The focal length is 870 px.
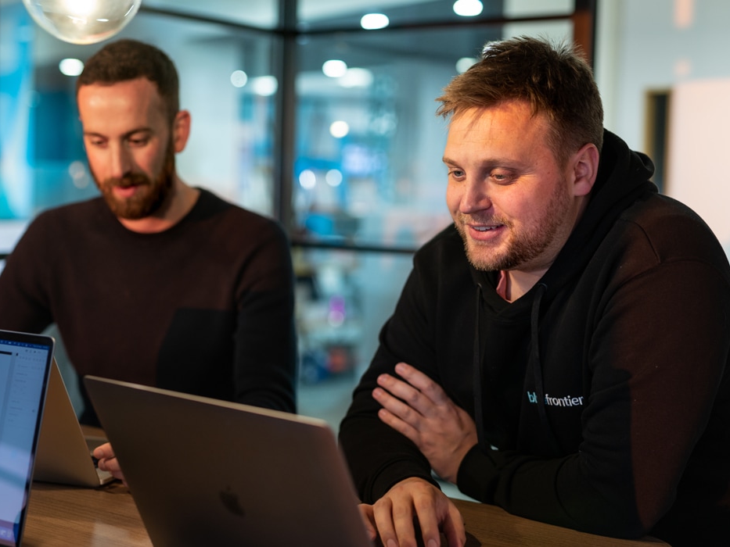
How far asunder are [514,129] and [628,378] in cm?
47

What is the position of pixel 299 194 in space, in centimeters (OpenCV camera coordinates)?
(-36, -43, 479)

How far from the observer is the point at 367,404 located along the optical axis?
1753 mm

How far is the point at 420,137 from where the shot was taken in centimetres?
433

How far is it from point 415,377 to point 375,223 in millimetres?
2836

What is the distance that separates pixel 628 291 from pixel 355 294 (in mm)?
3196

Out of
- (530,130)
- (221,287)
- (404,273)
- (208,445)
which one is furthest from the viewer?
(404,273)

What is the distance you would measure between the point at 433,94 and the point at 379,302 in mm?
1085

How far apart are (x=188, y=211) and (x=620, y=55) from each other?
2161 mm

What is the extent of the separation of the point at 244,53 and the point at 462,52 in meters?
1.24

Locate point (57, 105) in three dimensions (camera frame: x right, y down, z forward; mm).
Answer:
(-1334, -728, 3787)

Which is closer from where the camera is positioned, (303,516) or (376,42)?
(303,516)

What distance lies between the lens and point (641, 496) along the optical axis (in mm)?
1360

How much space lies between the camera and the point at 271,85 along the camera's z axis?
4.81 m

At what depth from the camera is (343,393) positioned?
467 centimetres

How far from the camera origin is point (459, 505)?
1500 millimetres

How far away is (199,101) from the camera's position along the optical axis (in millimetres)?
4513

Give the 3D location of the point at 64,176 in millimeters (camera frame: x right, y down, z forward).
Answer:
(-1332, -432, 3869)

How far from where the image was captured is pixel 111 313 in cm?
226

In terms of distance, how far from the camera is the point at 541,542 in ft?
4.37

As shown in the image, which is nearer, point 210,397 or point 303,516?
point 303,516

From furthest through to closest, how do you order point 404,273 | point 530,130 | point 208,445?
point 404,273 > point 530,130 > point 208,445
